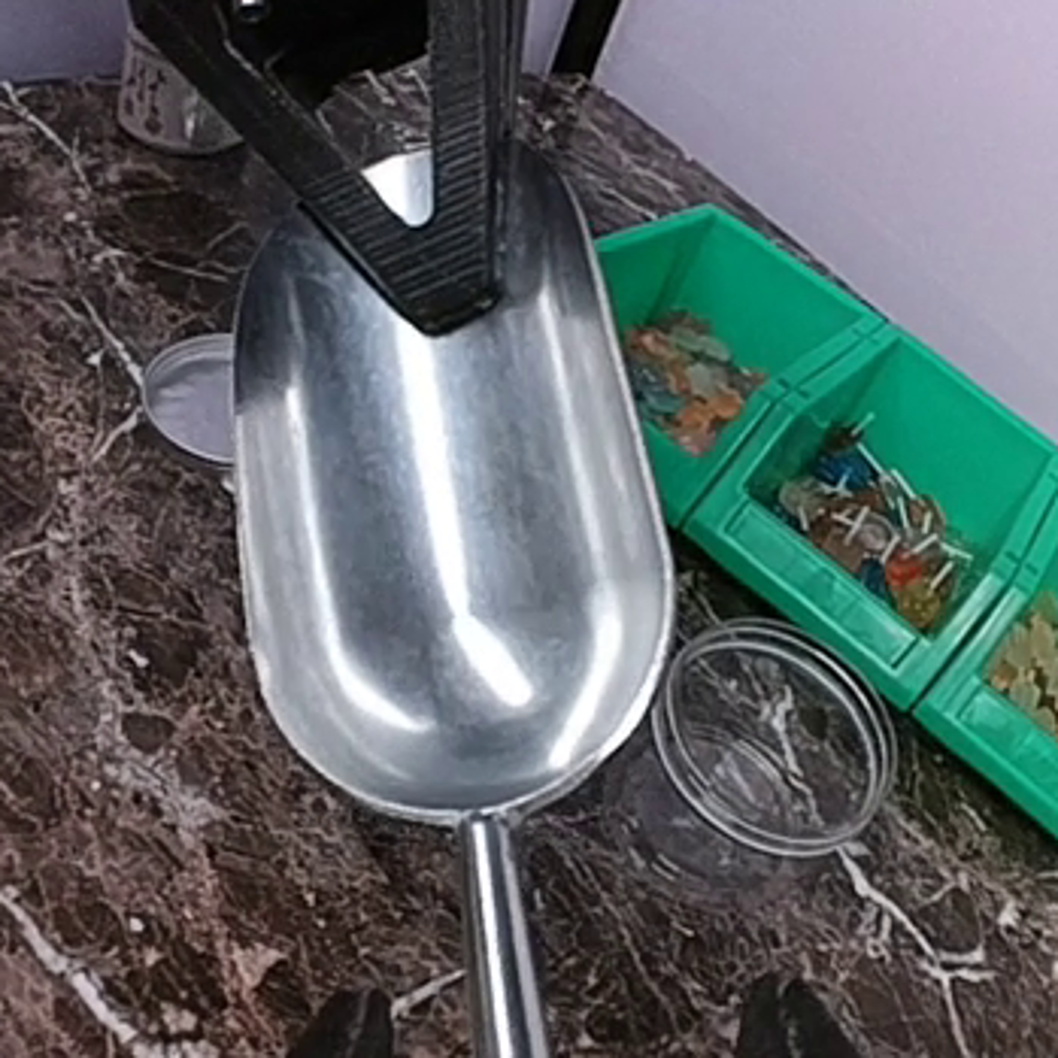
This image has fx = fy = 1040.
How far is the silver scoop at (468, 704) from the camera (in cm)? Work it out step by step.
True size ≈ 5.2 cm
Opposite edges: (295, 748), (666, 655)
Size in the image = √((666 - 295)² + (748 - 655)²) = 382 px
Distance = focal length × true size / size in the image = 1040 × 5.2 / 382 = 14.2 cm
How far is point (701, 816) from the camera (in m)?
0.348
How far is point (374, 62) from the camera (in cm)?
19.0
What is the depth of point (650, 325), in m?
0.563
